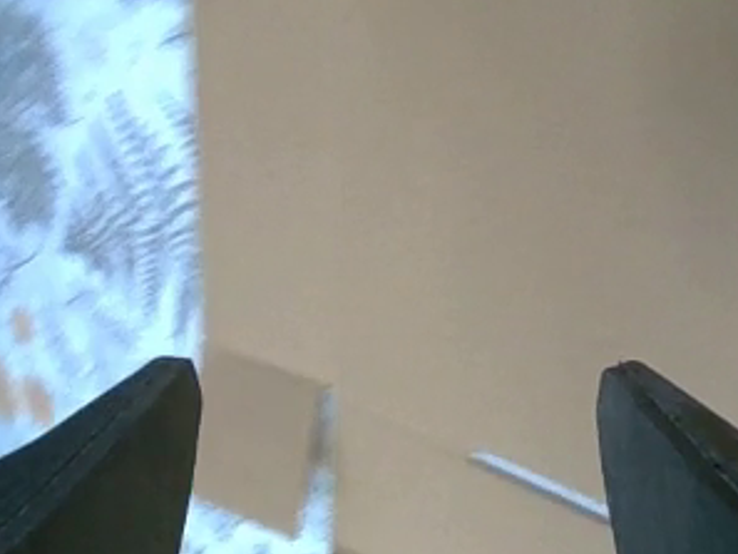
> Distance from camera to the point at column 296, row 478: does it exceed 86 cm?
No
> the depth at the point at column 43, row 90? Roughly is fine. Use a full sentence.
Along the camera's viewing axis, the point at column 43, row 90 is 44 cm out.
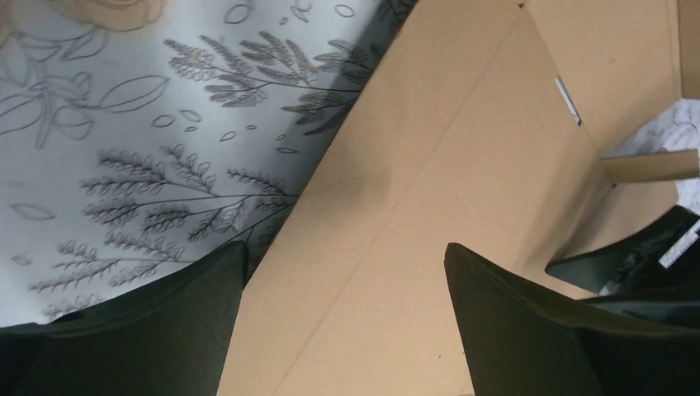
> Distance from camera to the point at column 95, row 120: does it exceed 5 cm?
Yes
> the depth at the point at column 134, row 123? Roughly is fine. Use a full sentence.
Along the camera's viewing axis, the point at column 134, row 123 is 11 cm out.
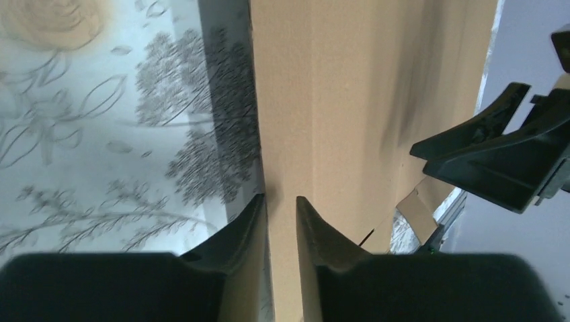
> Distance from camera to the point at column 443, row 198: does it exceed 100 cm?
No
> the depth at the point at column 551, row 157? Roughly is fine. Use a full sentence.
Along the camera's viewing axis, the point at column 551, row 157 is 22 cm out.
